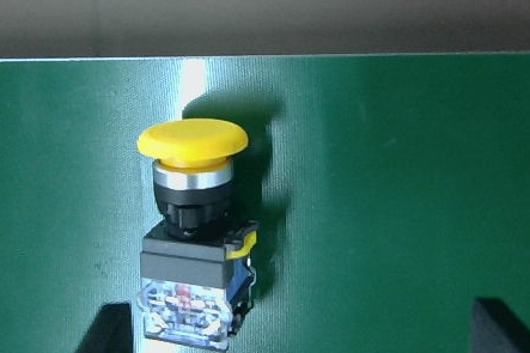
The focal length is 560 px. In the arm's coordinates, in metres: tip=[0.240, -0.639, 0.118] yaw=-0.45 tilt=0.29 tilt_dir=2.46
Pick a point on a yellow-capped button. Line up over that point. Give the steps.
Yellow-capped button: pixel (189, 142)
Where the gripper would land: (328, 256)
Gap right in the picture ≈ -0.042 m
Gap up in the picture ≈ 0.046 m
Picture right, in the arm's axes = (cos(yaw), sin(yaw)) = (cos(-0.45), sin(-0.45)) = (0.900, -0.435)
Picture up, in the arm's axes = (-sin(yaw), cos(yaw)) = (0.435, 0.900)
Move = gap right × picture right + gap up × picture up = -0.042 × (0.900, -0.435) + 0.046 × (0.435, 0.900) = (-0.018, 0.060) m
Target = tip + move = (0.240, -0.639) + (-0.018, 0.060) = (0.222, -0.579) m
Distance to move = √((-0.018)² + 0.060²) = 0.063 m
Lined up to begin with (within 0.02 m)? 0.063 ≥ 0.02, so no
